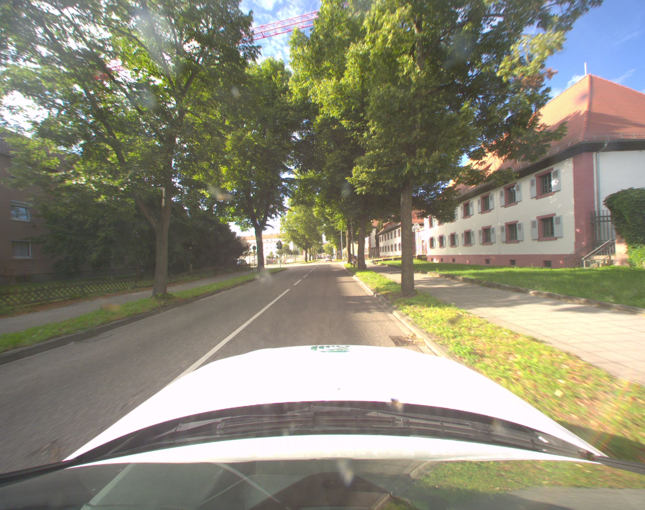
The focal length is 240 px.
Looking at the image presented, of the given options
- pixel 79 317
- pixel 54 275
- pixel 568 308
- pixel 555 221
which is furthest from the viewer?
pixel 54 275

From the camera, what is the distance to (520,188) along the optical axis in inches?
730

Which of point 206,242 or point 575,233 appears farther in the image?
point 206,242

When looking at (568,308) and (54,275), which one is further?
(54,275)

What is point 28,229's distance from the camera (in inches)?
715

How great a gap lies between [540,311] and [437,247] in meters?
30.2

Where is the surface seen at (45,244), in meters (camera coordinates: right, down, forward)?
(-18.41, -0.61, 15.78)

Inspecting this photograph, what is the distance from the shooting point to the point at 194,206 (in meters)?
19.6

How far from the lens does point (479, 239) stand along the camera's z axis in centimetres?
2392

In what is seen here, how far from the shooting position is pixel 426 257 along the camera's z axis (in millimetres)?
36654

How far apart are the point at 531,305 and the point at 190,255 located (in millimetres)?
21293

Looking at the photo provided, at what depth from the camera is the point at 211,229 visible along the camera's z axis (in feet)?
80.4

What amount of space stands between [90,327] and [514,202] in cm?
2528

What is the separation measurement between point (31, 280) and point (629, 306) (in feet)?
103

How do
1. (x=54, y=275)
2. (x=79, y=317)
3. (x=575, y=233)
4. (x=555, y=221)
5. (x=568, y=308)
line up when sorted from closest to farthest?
1. (x=568, y=308)
2. (x=79, y=317)
3. (x=575, y=233)
4. (x=555, y=221)
5. (x=54, y=275)

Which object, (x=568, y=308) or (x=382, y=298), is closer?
(x=568, y=308)

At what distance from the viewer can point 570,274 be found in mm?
9931

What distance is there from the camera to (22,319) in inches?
258

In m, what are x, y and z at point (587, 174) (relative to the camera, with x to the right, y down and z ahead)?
(15.02, -4.48, 13.94)

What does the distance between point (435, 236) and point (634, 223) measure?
22.2m

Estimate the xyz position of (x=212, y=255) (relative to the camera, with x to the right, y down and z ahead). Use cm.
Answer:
(-1128, 23, 2382)

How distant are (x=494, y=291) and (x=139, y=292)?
14.4m

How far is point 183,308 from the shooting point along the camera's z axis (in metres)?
8.03
